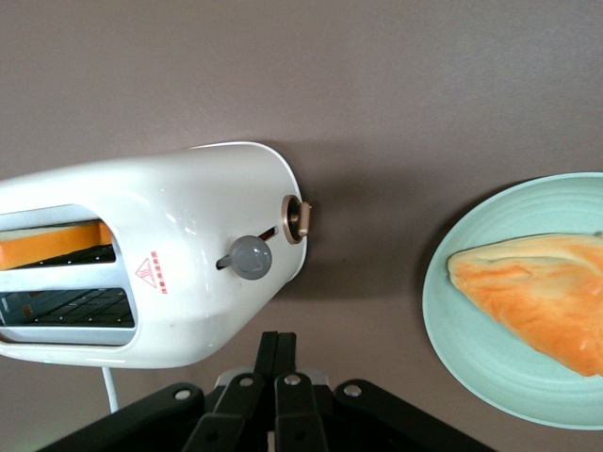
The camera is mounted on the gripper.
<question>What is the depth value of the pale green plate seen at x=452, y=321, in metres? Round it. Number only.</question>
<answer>0.31</answer>
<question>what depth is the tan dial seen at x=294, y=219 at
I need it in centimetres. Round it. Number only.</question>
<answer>29</answer>
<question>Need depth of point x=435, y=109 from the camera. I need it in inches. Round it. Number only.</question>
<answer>11</answer>
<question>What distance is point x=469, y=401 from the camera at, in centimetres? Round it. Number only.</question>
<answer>33</answer>
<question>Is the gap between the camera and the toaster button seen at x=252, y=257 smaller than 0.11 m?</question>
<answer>no</answer>
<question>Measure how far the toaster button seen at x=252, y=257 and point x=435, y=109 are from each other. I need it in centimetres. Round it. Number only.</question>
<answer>19</answer>
